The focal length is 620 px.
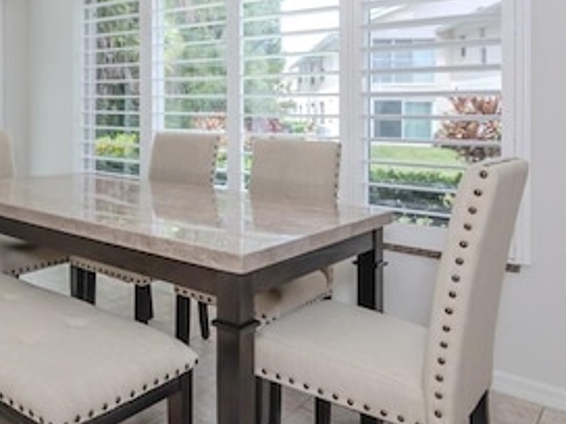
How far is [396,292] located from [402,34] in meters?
1.14

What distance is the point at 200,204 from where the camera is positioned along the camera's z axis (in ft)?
7.17

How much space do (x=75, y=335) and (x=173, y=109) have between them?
7.33 feet

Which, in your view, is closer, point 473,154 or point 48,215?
point 48,215

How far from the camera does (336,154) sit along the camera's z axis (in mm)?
2551

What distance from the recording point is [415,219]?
2856 mm

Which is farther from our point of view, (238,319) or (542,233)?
(542,233)

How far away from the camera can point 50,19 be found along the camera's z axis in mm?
4228

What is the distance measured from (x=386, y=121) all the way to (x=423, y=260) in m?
0.63

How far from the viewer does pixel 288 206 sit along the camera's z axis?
86.5 inches

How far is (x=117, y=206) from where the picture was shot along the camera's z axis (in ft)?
6.72

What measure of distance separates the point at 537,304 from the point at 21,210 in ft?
6.61

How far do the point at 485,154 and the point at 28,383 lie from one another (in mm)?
2049

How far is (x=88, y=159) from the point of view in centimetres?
410

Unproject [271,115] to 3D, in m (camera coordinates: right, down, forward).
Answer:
(-0.08, -0.49, 3.19)

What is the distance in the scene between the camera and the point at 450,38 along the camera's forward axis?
2.72m

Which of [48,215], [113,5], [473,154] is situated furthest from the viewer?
[113,5]

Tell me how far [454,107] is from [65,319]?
71.9 inches

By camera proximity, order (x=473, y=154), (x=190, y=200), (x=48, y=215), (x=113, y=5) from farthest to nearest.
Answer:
(x=113, y=5) → (x=473, y=154) → (x=190, y=200) → (x=48, y=215)

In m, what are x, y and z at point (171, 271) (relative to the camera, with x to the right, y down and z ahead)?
(-0.30, 0.15, 1.59)

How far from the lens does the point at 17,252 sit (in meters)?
2.64

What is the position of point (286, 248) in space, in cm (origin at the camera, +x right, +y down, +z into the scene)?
(0, 9, 157)
